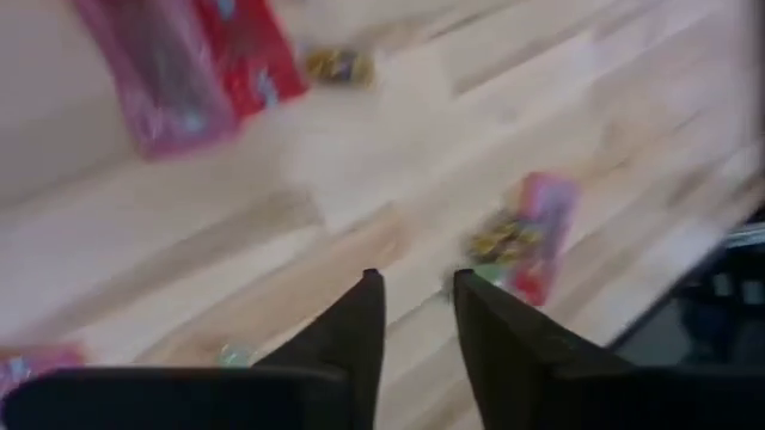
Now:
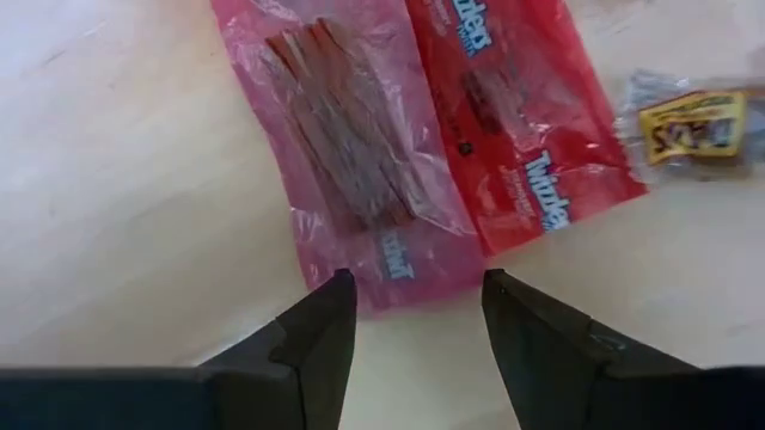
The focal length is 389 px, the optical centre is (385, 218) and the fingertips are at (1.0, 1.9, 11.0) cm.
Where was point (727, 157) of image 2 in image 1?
[343, 78]
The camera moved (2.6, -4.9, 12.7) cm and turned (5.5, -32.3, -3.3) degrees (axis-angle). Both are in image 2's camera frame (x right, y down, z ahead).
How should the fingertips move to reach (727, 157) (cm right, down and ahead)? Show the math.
Match in image 1: (343, 78)
Lens distortion: small
Corrected for the turn = (343, 78) rotated by (-5.5, 32.3, 3.3) degrees = (582, 111)
Shift in x = 582 - 727 = -145 px
Pixels from centre = 582 - 385 = 197 px
Depth = (focal length * move right - pixels from centre * move ahead) / shift = (389 * 2.6 - 197 * 12.7) / (-145) = (1011.4 - 2501.9) / (-145) = -1490.5 / (-145) = 10.3 cm
Right of the camera ≈ 9.2 cm
Down from the camera ≈ -1.7 cm
Offset = (right, down, depth) - fingertips = (9.2, -1.7, 10.3) - (1.0, 1.9, 11.0) = (8.2, -3.6, -0.7) cm
Between the fingers? no
